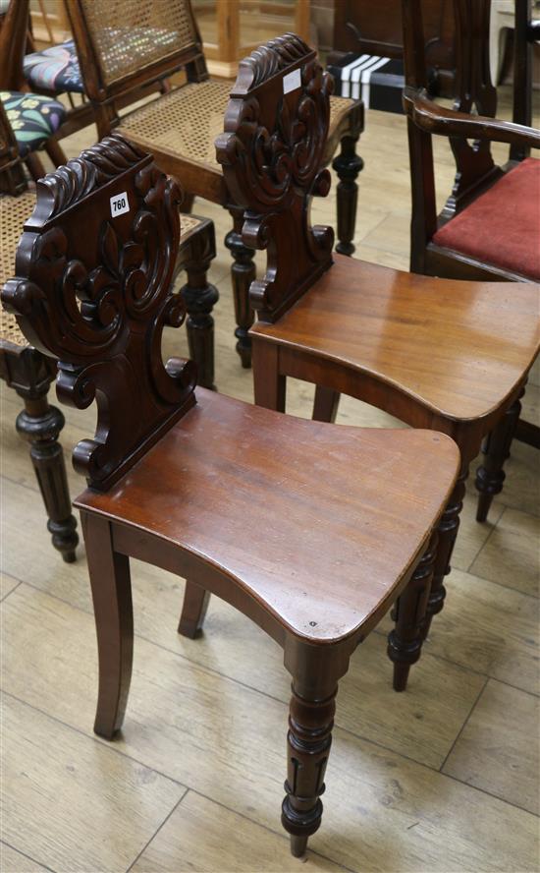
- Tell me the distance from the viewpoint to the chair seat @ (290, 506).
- 169 centimeters
